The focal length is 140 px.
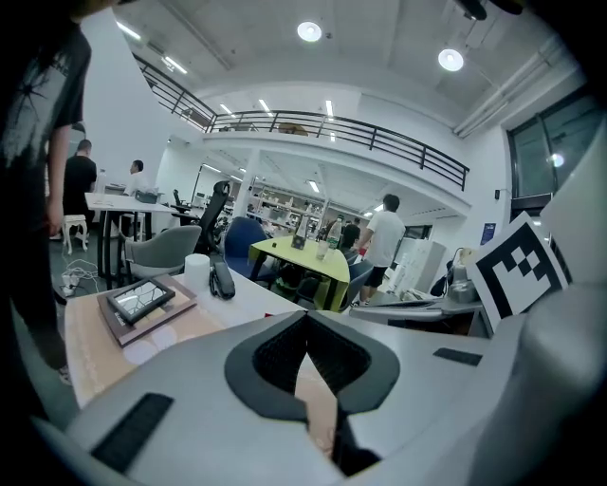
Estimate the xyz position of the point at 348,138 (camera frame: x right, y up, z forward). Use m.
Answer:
(1.028, 2.428, 2.834)

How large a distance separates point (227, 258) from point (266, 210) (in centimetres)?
246.4

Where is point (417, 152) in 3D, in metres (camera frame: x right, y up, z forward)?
(2.691, 2.130, 2.532)

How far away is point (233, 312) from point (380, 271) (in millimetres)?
1925

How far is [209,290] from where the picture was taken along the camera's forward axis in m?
0.413

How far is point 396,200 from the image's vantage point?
163.5cm

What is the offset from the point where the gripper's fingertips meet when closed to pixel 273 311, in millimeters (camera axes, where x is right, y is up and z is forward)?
(-110, -178, 328)

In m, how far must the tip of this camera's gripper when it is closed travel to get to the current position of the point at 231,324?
0.342

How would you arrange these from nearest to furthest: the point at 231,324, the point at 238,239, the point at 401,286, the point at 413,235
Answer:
the point at 231,324 → the point at 238,239 → the point at 401,286 → the point at 413,235

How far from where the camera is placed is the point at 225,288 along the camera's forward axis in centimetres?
41.0

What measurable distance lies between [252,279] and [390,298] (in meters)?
3.299

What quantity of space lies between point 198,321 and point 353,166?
3301mm

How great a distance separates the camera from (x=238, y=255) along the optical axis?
125.1 cm

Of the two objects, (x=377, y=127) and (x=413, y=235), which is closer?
(x=377, y=127)

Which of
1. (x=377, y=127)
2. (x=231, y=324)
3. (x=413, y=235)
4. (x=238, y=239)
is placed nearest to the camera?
(x=231, y=324)

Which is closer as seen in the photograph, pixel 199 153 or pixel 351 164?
pixel 351 164

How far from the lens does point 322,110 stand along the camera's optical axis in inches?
116.93

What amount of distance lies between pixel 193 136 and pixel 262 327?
5.392 metres

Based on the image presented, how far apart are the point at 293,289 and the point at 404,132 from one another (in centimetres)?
423.6

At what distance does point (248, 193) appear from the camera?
3322mm

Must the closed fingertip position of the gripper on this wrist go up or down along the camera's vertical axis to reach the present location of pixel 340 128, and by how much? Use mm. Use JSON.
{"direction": "up", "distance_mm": 2763}

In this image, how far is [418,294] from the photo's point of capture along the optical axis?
2.039 m

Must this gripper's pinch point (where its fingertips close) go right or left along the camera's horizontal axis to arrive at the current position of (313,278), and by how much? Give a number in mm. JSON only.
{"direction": "right", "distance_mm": 81}

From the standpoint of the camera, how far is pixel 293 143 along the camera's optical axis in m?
2.908

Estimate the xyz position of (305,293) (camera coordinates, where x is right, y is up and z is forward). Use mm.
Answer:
(10, -412, 1088)

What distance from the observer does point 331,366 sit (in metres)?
0.073

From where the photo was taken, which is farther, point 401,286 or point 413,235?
point 413,235
